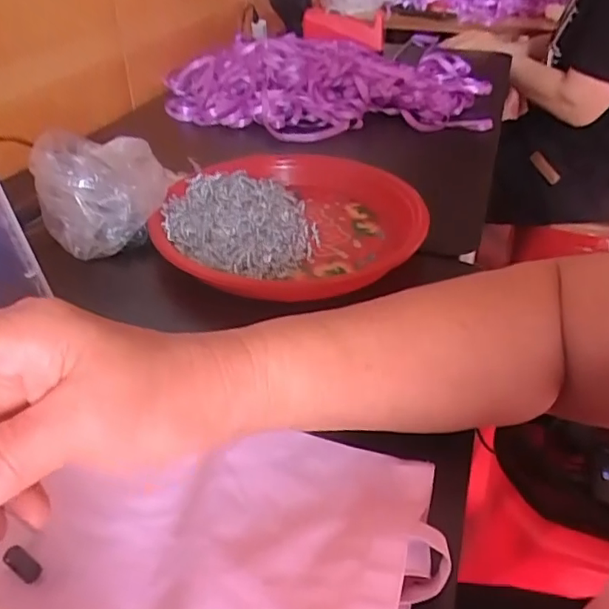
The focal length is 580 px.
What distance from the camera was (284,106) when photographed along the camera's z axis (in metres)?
0.77

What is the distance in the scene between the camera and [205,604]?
0.24m

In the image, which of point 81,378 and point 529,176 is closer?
point 81,378

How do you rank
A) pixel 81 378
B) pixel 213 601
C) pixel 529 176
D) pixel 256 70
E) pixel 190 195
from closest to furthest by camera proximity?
pixel 81 378
pixel 213 601
pixel 190 195
pixel 256 70
pixel 529 176

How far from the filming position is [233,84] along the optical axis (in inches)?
32.41

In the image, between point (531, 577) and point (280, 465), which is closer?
point (280, 465)

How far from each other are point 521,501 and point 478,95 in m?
0.57

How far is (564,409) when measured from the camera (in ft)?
1.16

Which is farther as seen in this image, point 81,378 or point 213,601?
point 213,601

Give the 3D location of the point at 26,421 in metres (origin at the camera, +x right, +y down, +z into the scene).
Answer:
(-0.093, 0.039, 0.196)

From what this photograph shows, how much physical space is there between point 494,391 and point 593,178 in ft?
2.92

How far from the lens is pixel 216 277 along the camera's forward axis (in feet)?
1.43

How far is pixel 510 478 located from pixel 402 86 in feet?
1.74

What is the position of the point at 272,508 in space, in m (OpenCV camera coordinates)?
(-0.016, 0.101, 0.290)

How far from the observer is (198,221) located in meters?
0.51

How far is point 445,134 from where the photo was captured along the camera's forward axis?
777mm

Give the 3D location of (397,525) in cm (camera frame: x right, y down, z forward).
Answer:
(4.4, 10.4, 27.5)

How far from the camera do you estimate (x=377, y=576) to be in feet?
0.81

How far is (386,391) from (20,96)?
0.63m

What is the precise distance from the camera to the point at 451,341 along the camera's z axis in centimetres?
29.1

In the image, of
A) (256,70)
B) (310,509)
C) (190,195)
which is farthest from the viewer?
(256,70)

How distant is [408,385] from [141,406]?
129 mm

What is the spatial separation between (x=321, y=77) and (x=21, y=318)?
2.289 ft
